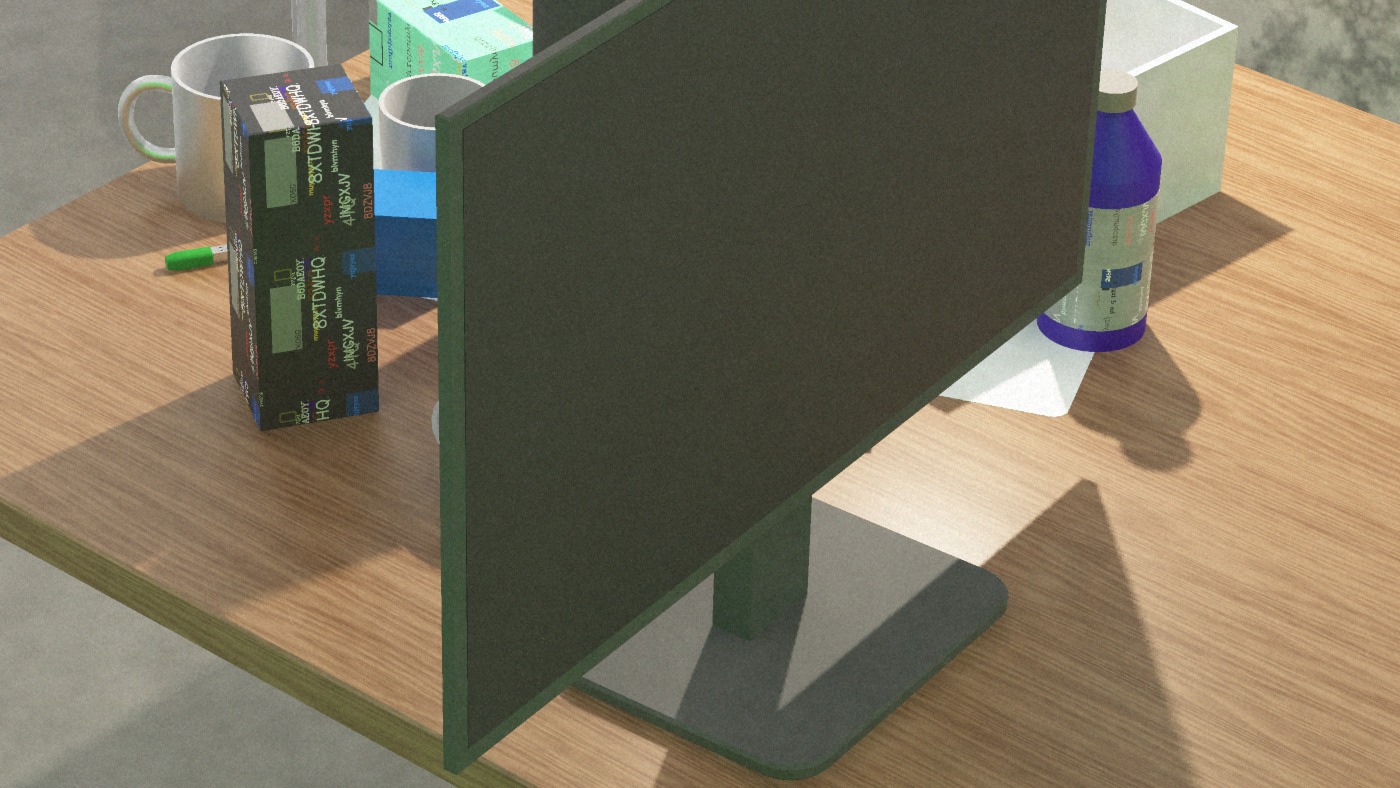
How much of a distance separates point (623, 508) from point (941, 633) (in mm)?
268

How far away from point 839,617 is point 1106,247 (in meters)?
0.343

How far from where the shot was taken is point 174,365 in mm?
2424

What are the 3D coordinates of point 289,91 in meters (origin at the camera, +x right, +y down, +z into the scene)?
(-0.234, -0.172, 2.301)

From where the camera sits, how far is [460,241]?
5.907 feet

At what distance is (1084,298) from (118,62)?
7.700 ft

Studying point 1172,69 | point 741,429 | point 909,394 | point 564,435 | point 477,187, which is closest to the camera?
point 477,187

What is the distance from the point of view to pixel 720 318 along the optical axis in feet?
6.620

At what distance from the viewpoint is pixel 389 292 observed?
8.188 feet

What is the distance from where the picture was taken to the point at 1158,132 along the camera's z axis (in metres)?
2.552

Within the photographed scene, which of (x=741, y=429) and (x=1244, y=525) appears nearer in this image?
(x=741, y=429)

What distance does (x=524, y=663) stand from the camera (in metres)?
1.973

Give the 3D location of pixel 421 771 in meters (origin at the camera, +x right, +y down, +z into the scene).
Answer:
(-0.242, 0.328, 3.511)

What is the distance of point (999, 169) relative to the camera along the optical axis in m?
2.220

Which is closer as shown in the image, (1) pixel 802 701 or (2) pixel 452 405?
(2) pixel 452 405

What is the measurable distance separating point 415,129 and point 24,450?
34.0 centimetres

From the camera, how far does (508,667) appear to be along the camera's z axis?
6.434 feet

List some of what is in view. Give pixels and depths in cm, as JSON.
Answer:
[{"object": "bottle", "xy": [1113, 230], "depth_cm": 241.5}, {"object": "monitor", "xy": [734, 350], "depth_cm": 204.1}]
